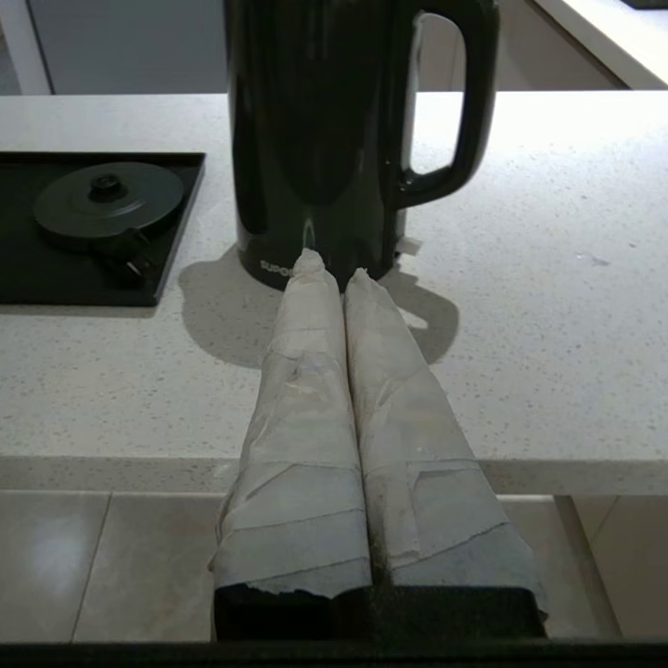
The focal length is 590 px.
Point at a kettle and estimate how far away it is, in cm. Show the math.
Location: (333, 131)
Edges: (231, 144), (486, 144)
Apparent size = 486 − 231 = 255 px
Actual size ≈ 17.3 cm
Distance from the camera = focal length × actual size ÷ apparent size = 590 × 17.3 ÷ 255 = 40.0 cm
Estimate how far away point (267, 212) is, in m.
0.43
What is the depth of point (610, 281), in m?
0.47
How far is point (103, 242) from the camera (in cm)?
50.7
